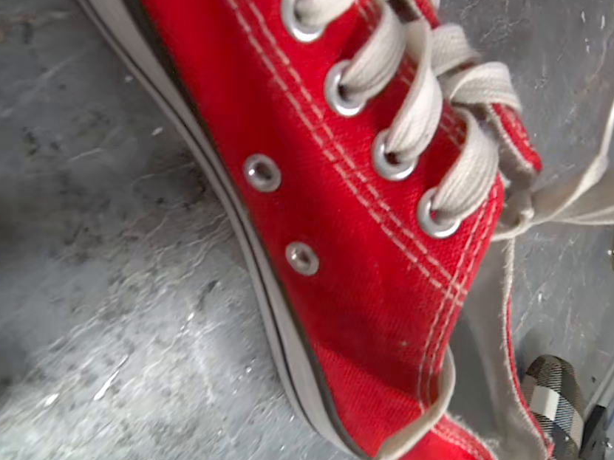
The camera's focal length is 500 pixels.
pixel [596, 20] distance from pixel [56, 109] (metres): 0.378
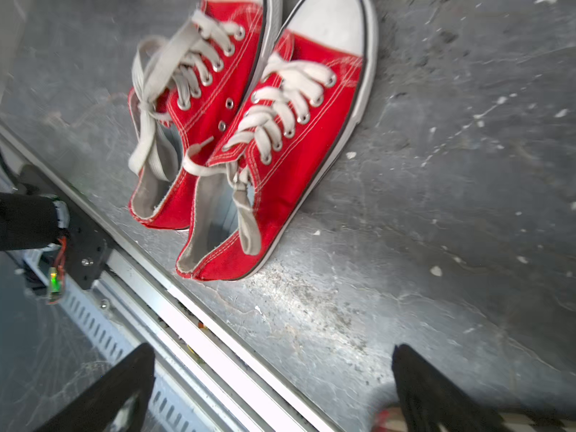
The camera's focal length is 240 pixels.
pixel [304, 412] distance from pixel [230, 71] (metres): 0.293
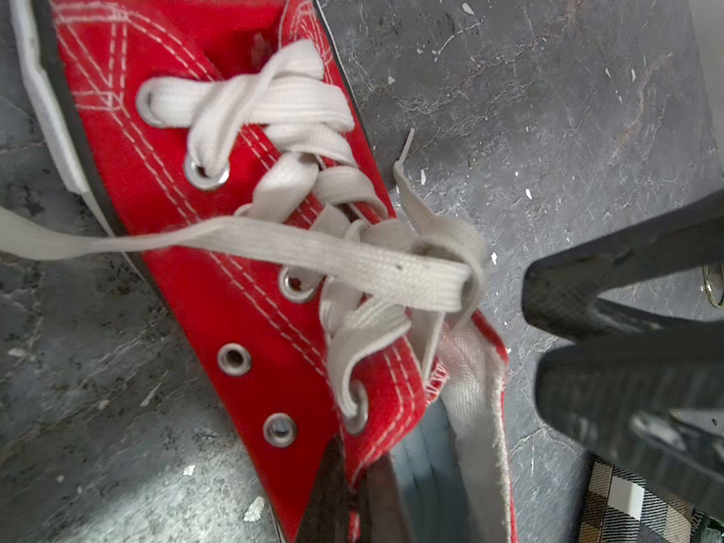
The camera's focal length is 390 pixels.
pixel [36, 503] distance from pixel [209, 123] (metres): 0.104
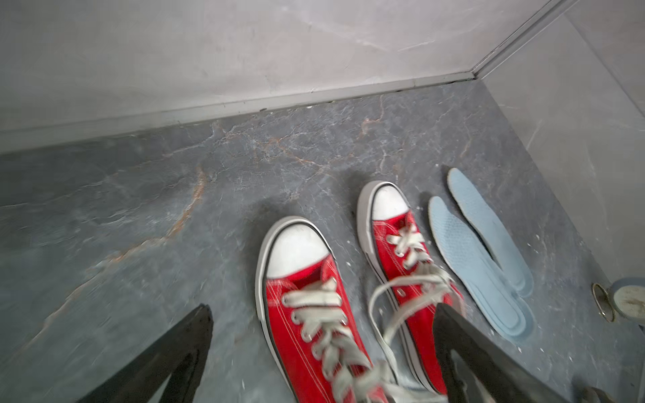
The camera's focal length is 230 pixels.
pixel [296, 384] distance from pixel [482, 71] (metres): 0.841
